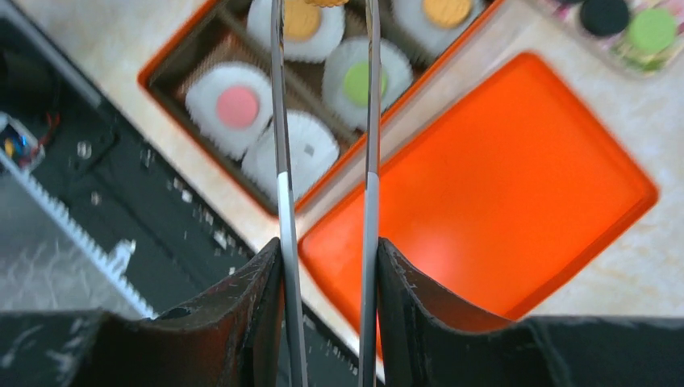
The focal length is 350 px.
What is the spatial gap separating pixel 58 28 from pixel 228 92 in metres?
0.22

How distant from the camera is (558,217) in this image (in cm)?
35.8

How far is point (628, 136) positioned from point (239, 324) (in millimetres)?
438

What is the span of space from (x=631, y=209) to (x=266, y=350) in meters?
0.41

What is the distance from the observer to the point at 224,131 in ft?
1.22

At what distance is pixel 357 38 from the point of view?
362 mm

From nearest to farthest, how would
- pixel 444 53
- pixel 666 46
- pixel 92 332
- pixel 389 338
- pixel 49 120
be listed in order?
pixel 92 332
pixel 389 338
pixel 444 53
pixel 666 46
pixel 49 120

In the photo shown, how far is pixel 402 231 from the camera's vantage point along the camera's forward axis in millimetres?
366

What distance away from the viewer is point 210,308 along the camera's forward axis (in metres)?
0.07

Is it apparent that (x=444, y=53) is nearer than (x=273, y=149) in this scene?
Yes

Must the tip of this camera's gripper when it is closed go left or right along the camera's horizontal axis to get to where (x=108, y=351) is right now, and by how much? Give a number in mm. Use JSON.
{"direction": "left", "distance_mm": 19}

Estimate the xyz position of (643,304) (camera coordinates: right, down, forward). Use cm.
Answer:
(30.9, 11.2, 35.4)

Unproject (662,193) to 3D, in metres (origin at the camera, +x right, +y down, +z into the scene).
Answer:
(0.329, -0.003, 0.354)

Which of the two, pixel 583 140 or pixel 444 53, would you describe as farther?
pixel 583 140

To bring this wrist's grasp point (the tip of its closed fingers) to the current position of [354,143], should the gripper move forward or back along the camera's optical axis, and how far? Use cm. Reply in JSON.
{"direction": "forward", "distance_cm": 17.5}

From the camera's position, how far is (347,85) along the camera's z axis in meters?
0.36

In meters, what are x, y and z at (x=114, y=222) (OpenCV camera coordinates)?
(-0.250, 0.030, 0.378)

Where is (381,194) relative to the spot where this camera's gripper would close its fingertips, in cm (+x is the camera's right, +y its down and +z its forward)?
(4.6, -2.2, 21.9)

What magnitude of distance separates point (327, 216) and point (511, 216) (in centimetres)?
19.2

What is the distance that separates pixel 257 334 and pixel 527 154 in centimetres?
36.1

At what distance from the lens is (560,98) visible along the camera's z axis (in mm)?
361

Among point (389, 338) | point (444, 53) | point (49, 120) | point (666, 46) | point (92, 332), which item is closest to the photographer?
point (92, 332)

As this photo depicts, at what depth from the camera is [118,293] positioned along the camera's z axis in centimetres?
37.7

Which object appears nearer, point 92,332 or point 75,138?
point 92,332

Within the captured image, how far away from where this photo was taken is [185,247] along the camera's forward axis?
0.38m

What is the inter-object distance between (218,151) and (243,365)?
30.4 centimetres

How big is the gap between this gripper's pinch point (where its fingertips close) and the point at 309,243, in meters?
0.23
